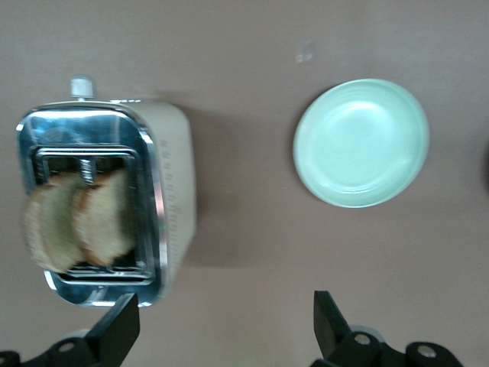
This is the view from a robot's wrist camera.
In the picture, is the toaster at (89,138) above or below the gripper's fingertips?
above
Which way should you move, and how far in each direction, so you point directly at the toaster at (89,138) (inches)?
6.0 inches left; 3.9 inches up
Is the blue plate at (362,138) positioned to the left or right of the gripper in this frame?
right
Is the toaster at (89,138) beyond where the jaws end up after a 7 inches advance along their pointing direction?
nope
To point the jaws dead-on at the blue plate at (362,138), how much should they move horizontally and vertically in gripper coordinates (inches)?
7.6 inches right; 4.4 inches up
